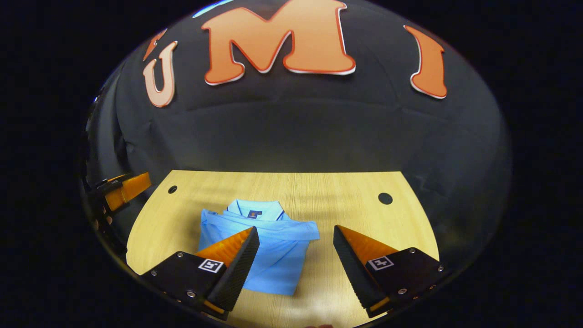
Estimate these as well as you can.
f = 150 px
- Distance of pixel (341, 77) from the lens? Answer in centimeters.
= 24.9
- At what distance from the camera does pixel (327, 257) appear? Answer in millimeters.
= 259
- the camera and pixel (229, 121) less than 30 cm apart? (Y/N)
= N
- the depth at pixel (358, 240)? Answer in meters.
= 0.101
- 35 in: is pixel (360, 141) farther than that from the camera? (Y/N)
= N
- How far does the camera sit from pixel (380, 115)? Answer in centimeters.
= 30.7
